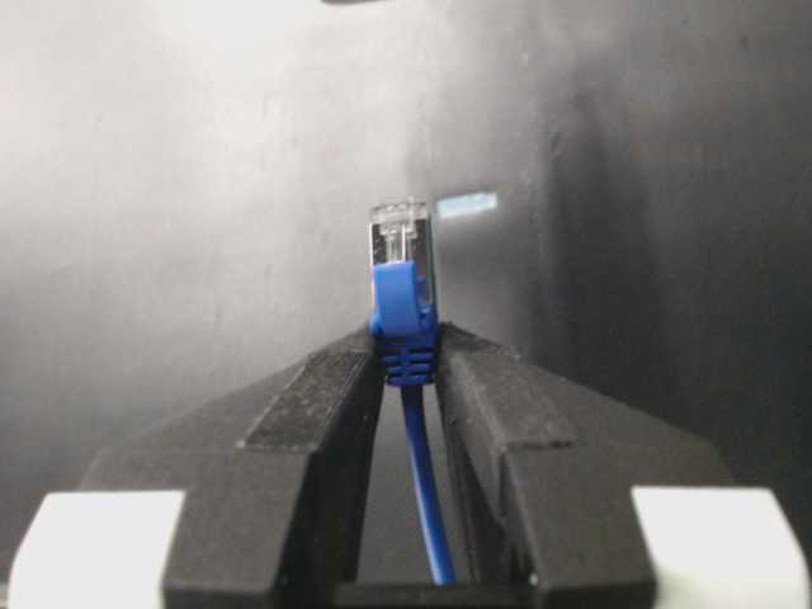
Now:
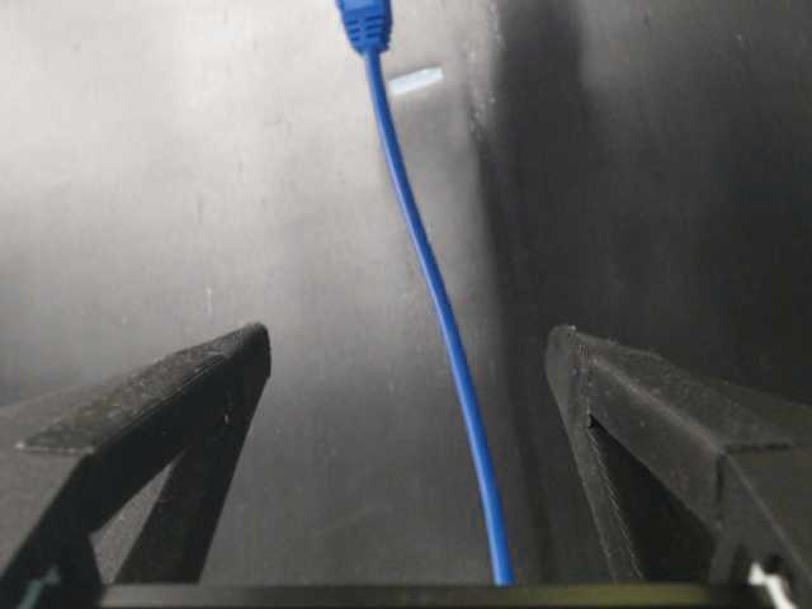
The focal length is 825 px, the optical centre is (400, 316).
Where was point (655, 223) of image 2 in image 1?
[718, 395]
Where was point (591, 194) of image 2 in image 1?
[651, 353]
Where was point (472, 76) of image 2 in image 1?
[528, 205]
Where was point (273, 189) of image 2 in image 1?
[303, 302]
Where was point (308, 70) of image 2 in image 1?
[351, 175]
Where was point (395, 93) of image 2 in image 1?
[445, 215]
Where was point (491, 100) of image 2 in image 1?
[548, 235]
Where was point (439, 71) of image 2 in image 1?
[493, 197]
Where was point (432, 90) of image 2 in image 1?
[484, 216]
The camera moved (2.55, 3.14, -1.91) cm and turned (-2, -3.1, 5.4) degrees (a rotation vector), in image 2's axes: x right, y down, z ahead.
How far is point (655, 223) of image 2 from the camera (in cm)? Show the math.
In image 1: (718, 395)
Lens distortion: small
Corrected for the turn = (718, 395) rotated by (2, 3.1, -5.4) degrees = (774, 335)
Shift in x = 774 − 655 = 119 px
Pixels from centre = 774 − 400 = 374 px
Depth = (focal length × move right − pixels from centre × move ahead) / shift = (825 × 2.55 − 374 × (-1.91)) / 119 = (2103.75 − (-714.34)) / 119 = 2818.09 / 119 = 23.7 cm
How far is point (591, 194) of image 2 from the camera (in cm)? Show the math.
In image 1: (651, 353)
Lens distortion: small
Corrected for the turn = (651, 353) rotated by (2, 3.1, -5.4) degrees = (702, 298)
Shift in x = 702 − 591 = 111 px
Pixels from centre = 702 − 400 = 302 px
Depth = (focal length × move right − pixels from centre × move ahead) / shift = (825 × 2.55 − 302 × (-1.91)) / 111 = (2103.75 − (-576.82)) / 111 = 2680.57 / 111 = 24.1 cm
